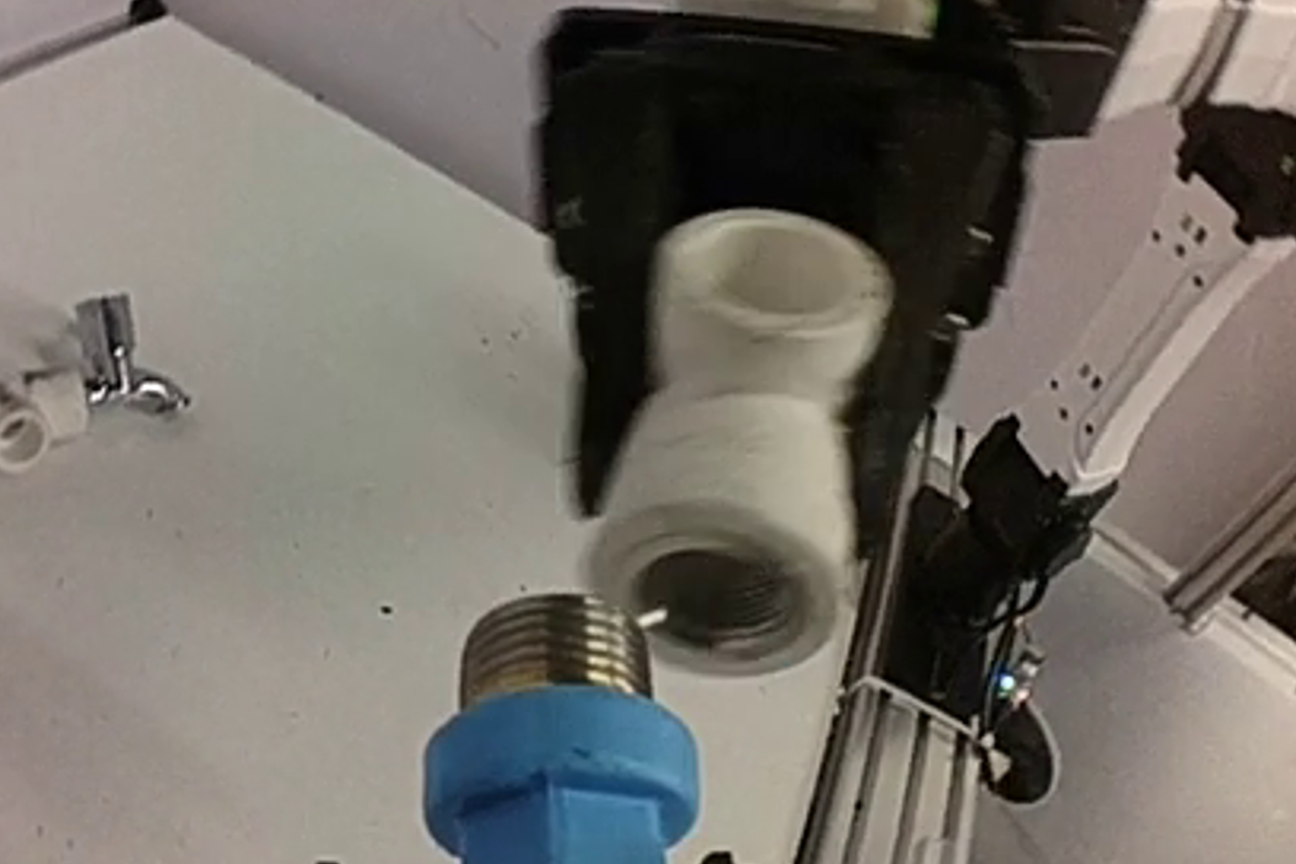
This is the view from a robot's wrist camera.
Quick check: how far is the silver faucet at <122, 382> from the white cylindrical pipe fitting at <722, 541> (metres)?
about 0.456m
In this picture, how far from the camera is the silver faucet at <122, 382> (metres)?
about 0.530m
I'm about to grab the white cylindrical pipe fitting at <722, 541>. How wide is it (metres)?
about 0.031m
Let me know the length of the white cylindrical pipe fitting at <722, 541>. (in metres)
about 0.071m
